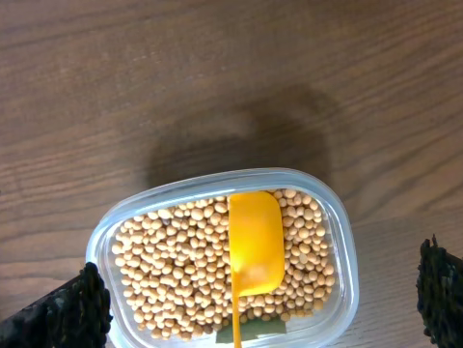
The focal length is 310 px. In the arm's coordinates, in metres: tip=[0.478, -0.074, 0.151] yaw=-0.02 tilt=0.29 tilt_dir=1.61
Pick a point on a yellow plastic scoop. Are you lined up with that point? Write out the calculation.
Yellow plastic scoop: at (255, 222)
Spot straight below the gripper: (254, 210)
Offset right in the image ≈ 0.000 m
Offset up in the image ≈ -0.007 m
Image right, in the arm's axes = (cos(yaw), sin(yaw)) = (cos(-0.02), sin(-0.02)) = (1.000, -0.020)
Image up, in the arm's axes = (-sin(yaw), cos(yaw)) = (0.020, 1.000)
Move = offset right · image right + offset up · image up = 0.000 · (1.000, -0.020) + (-0.007) · (0.020, 1.000) = (0.000, -0.007) m
Target = tip + move = (0.478, -0.074) + (0.000, -0.007) = (0.478, -0.081) m
Length of the move = √(0.000² + (-0.007)²) = 0.007 m
Lined up (within 0.02 m)? 0.007 < 0.02, so yes
